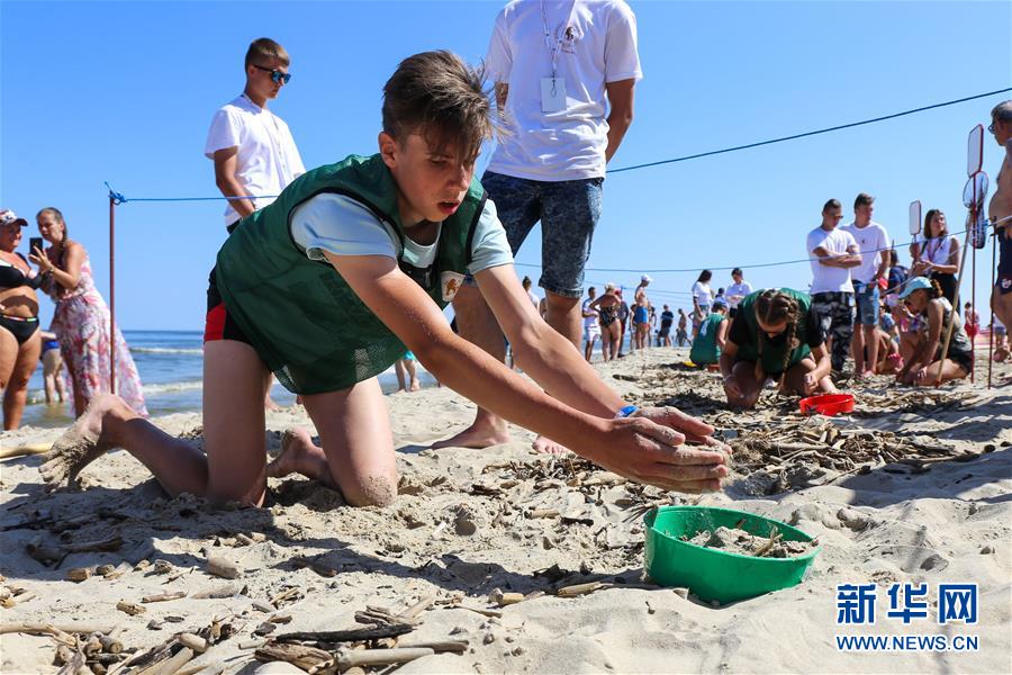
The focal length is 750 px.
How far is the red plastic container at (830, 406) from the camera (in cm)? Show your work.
Endpoints: (799, 404), (855, 404)
Physical size ≈ 36.8 cm
Apparent size = 855 − 799 = 56 px
Depth = focal length × physical size / apparent size = 750 × 36.8 / 56 = 492.9 cm
